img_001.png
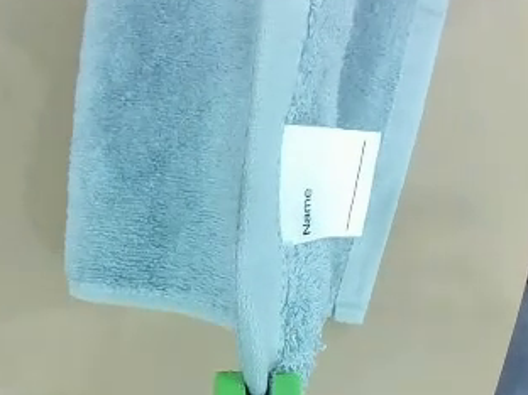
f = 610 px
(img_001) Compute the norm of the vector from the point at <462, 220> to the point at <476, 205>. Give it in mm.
11mm
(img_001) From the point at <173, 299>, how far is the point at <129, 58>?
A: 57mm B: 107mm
B
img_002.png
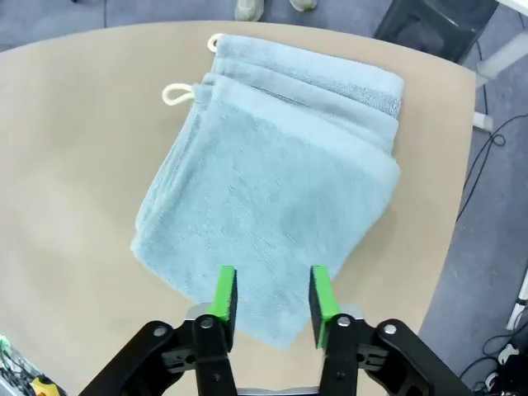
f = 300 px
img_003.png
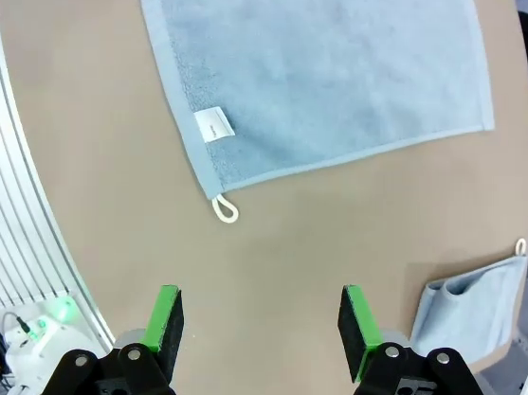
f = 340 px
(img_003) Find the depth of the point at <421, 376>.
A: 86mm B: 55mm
A
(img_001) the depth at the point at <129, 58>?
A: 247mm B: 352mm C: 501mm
A
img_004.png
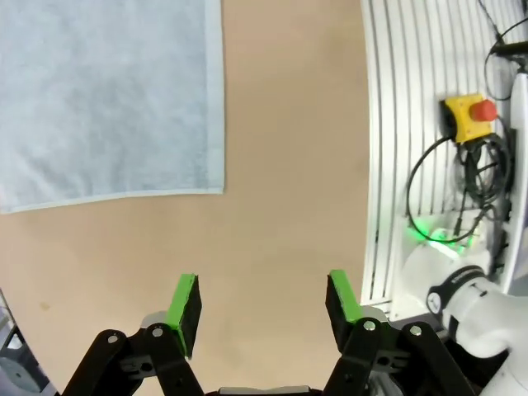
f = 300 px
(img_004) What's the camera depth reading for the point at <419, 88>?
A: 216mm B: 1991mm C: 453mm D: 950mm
C
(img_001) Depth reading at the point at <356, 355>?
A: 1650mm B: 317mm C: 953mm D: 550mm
B
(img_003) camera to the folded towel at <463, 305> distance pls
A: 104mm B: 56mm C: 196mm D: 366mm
D
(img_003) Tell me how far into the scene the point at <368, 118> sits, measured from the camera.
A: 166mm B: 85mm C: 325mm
C
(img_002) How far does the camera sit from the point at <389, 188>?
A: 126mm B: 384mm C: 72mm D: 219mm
D
